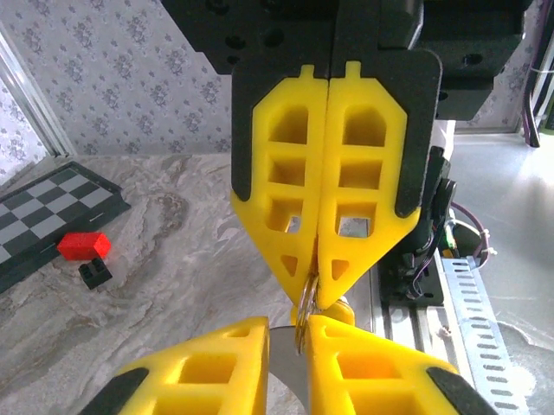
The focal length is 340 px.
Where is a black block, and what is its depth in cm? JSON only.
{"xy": [96, 272], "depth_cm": 45.4}
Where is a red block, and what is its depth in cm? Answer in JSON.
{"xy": [83, 245], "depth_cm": 48.4}
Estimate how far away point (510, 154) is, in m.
0.585
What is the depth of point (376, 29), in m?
0.080
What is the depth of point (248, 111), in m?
0.091
